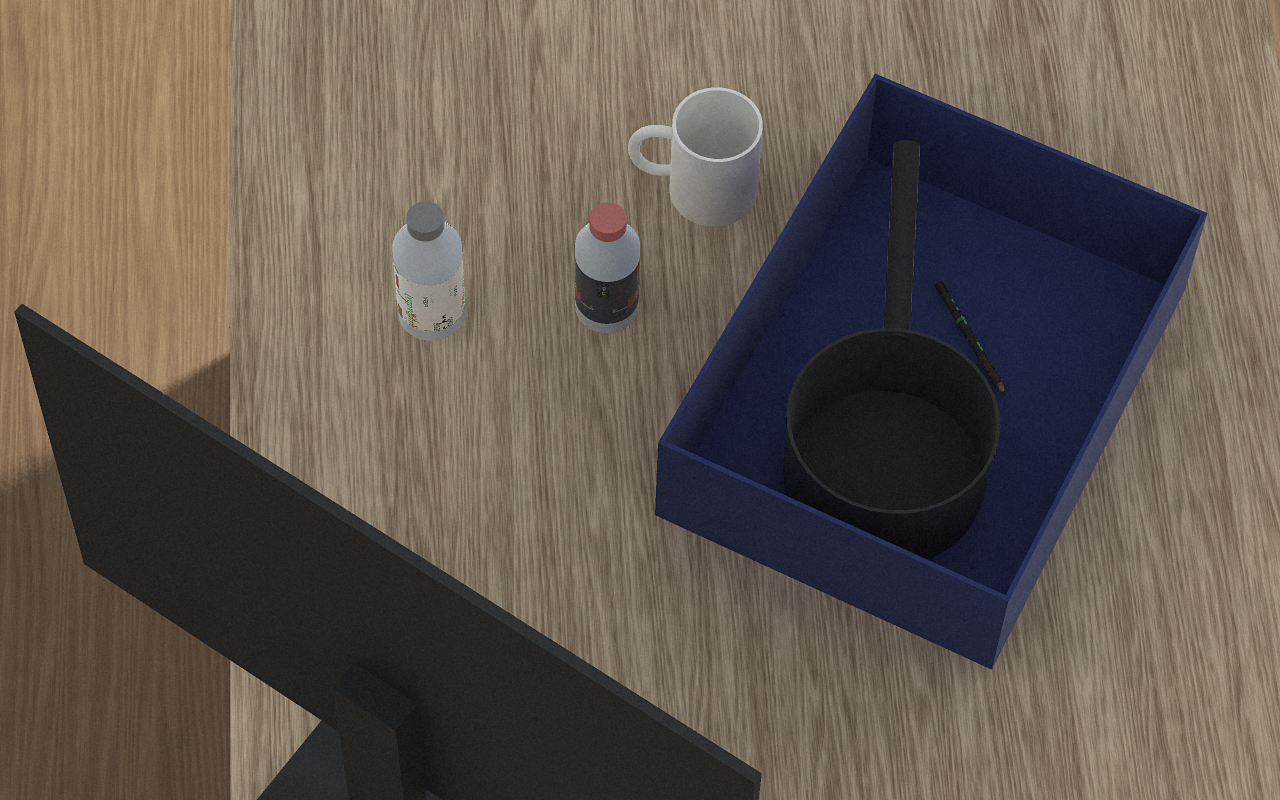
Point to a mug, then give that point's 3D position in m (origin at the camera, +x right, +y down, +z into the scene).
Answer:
[709, 156], at (0.060, -0.210, 2.913)

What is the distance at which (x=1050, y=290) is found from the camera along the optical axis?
112.24 inches

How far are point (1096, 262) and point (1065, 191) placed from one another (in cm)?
8.3

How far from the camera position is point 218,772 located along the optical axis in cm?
362.8

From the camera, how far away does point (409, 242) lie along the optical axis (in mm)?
2723

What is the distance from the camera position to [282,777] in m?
2.608

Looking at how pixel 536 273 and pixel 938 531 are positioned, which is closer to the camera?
pixel 938 531

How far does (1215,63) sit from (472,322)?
0.704 m

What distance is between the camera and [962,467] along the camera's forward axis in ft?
9.052

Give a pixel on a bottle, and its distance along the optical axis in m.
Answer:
(429, 274), 2.732 m

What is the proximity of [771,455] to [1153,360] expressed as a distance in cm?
33.6

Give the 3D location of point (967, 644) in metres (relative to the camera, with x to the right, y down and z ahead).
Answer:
(0.258, 0.193, 2.660)

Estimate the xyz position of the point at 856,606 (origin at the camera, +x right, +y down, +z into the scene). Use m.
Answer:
(0.173, 0.165, 2.699)

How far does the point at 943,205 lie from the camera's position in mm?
2892

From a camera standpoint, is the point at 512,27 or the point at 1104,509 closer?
the point at 1104,509

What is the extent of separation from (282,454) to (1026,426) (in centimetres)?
61.3

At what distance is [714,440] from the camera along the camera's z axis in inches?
109.16

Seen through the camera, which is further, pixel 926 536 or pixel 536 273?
pixel 536 273

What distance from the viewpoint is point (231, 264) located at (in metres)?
2.855
